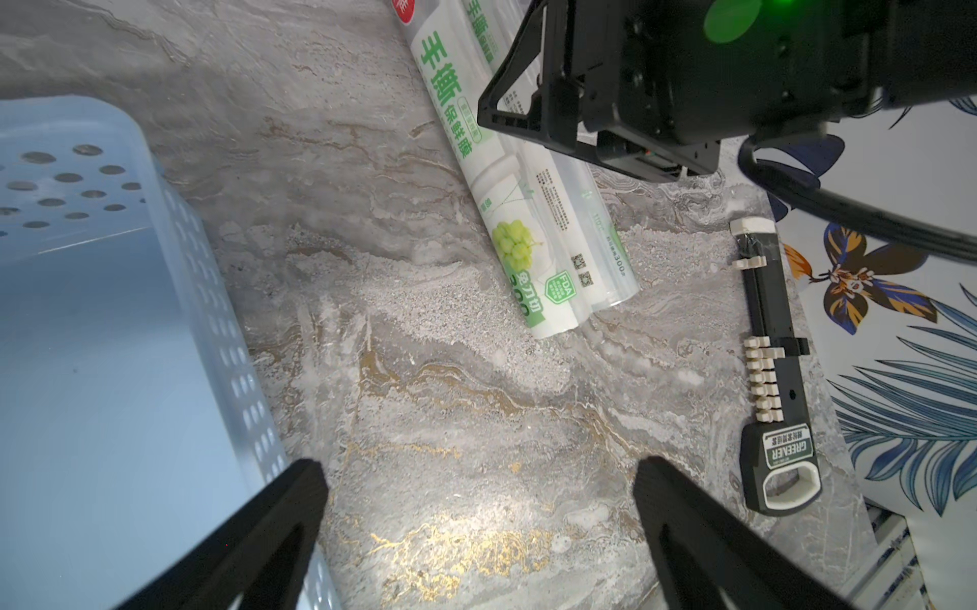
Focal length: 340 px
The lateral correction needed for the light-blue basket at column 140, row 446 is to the left.
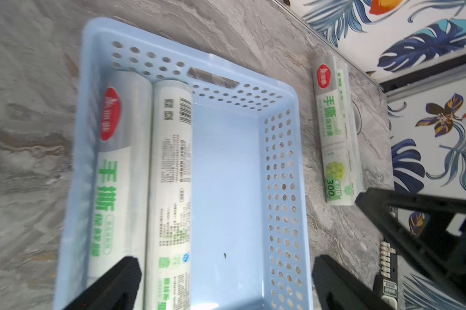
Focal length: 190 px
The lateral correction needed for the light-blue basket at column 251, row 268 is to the right.
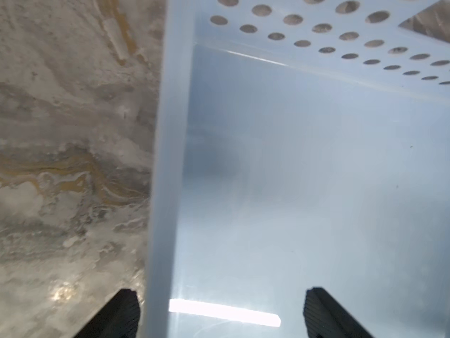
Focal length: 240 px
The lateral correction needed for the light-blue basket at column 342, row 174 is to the right.
